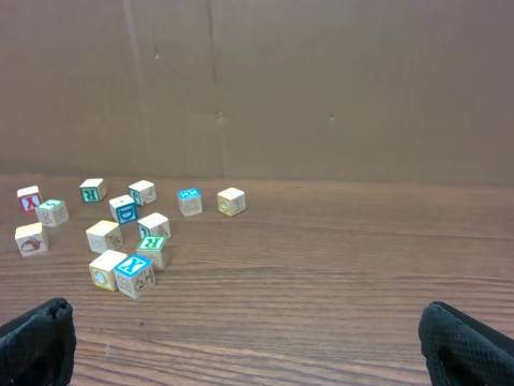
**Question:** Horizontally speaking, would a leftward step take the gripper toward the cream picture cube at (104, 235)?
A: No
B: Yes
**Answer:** B

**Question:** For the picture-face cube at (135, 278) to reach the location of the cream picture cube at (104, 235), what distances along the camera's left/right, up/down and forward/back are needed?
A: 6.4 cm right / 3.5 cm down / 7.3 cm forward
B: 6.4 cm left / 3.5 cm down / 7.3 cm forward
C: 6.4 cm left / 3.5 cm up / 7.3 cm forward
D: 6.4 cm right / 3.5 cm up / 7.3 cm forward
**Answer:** C

